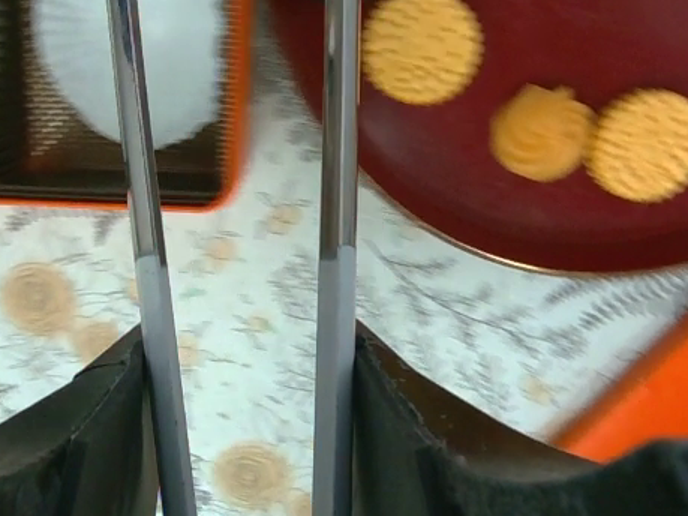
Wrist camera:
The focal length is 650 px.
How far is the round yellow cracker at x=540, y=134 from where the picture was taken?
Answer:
278 millimetres
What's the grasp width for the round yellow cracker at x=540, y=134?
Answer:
40 millimetres
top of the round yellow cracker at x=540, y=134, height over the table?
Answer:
18 millimetres
